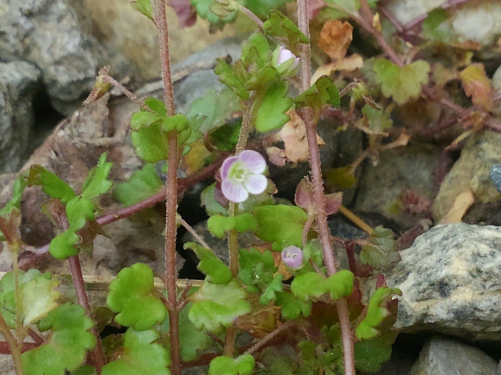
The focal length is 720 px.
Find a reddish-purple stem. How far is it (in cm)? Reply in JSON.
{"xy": [133, 209], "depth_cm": 10.5}
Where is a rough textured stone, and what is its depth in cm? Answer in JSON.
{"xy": [452, 359], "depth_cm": 9.5}
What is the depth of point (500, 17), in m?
0.128
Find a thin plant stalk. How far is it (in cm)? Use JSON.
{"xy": [232, 212], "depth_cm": 8.6}
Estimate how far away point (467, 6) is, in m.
0.129
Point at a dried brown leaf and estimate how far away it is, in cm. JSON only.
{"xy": [290, 142], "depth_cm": 11.1}
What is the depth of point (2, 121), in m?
0.121
